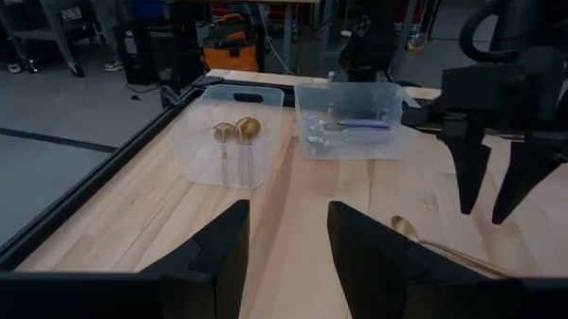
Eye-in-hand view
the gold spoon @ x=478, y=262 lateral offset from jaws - Right by 23.0 cm.
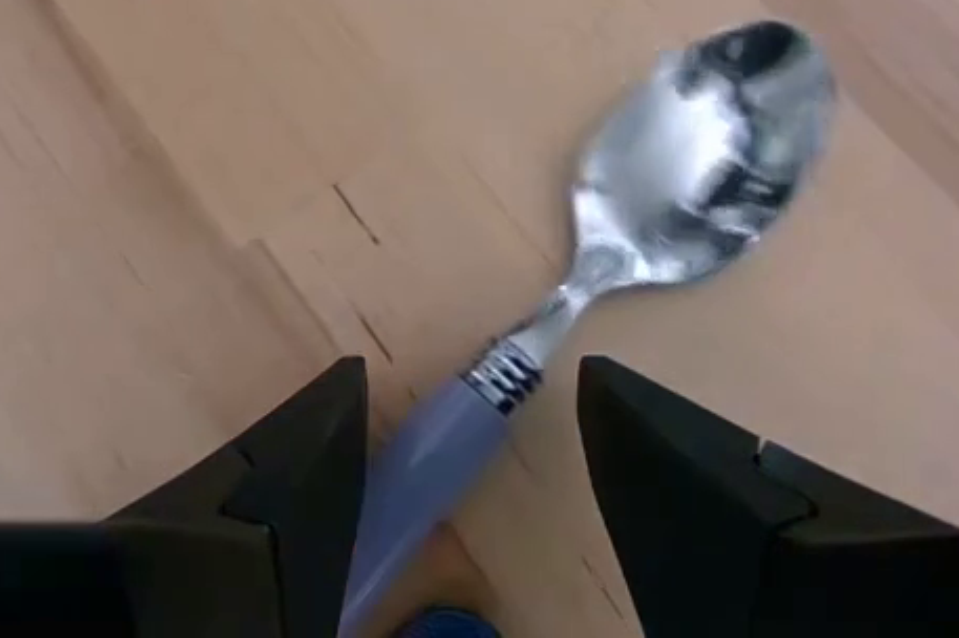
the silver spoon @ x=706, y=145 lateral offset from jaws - Right by 4.1 cm.
